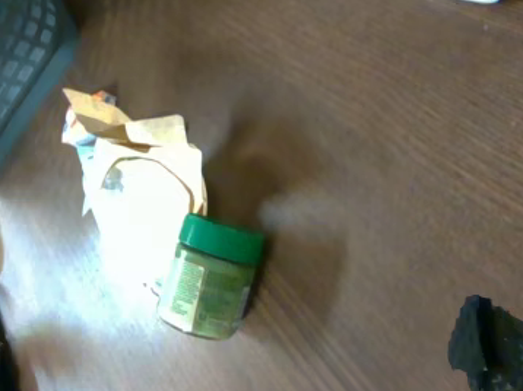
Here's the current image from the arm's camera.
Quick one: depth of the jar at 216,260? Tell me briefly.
Roughly 349 mm from the viewpoint.

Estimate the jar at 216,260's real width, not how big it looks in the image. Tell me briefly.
62 mm

